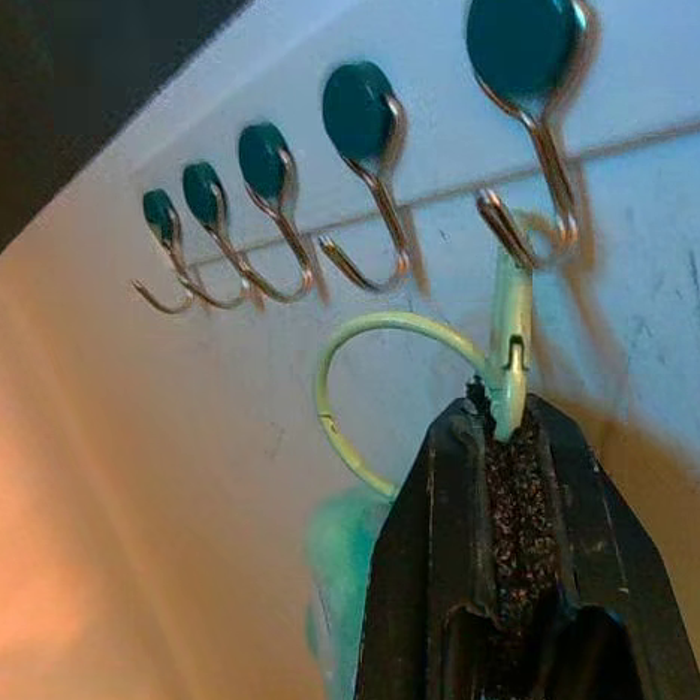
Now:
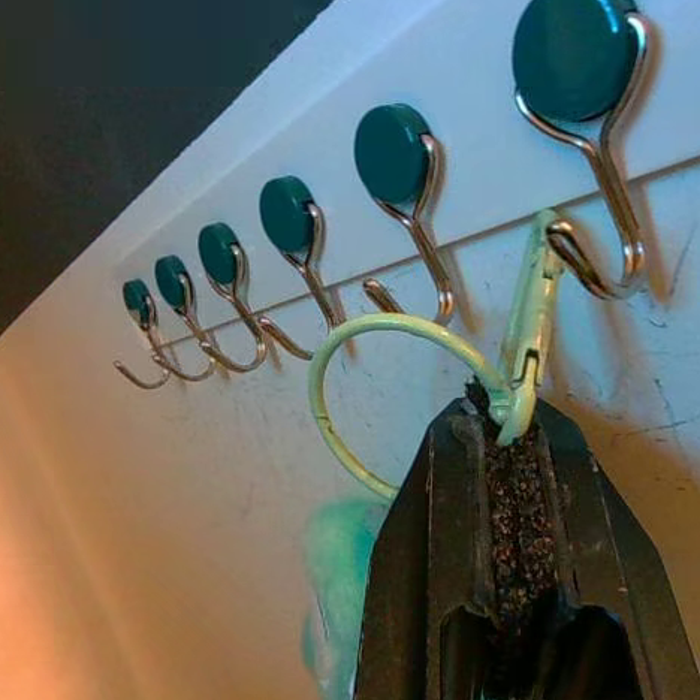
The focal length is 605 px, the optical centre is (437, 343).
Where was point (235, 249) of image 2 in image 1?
[284, 155]
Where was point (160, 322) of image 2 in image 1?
[186, 239]
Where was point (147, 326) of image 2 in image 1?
[170, 244]
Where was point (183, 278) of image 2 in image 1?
[215, 189]
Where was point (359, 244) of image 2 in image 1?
[452, 154]
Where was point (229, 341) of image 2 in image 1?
[266, 264]
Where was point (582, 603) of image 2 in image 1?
on the gripper
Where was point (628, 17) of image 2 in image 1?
moved
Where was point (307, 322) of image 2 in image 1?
[368, 248]
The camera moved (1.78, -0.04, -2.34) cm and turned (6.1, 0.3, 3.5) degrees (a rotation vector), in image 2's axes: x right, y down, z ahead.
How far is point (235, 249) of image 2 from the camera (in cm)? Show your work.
Same point in image 1: (284, 155)
Lens distortion: small
Without the rotation = (284, 155) rotated by (-6.1, -0.3, -3.5) degrees = (276, 233)
Shift in x = 276 - 235 = 41 px
Pixels from centre = 276 - 437 = -161 px
Depth = (focal length · move right - pixels from centre · move ahead) / shift = (605 · 1.78 - (-161) · (-2.34)) / 41 = (1076.9 - 376.74) / 41 = 700.16 / 41 = 17.1 cm
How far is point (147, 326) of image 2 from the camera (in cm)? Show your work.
Same point in image 1: (170, 244)
Lens distortion: small
Without the rotation = (170, 244) rotated by (-6.1, -0.3, -3.5) degrees = (165, 325)
Shift in x = 165 - 147 = 18 px
Pixels from centre = 165 - 437 = -272 px
Depth = (focal length · move right - pixels from centre · move ahead) / shift = (605 · 1.78 - (-272) · (-2.34)) / 18 = (1076.9 - 636.48) / 18 = 440.42 / 18 = 24.5 cm
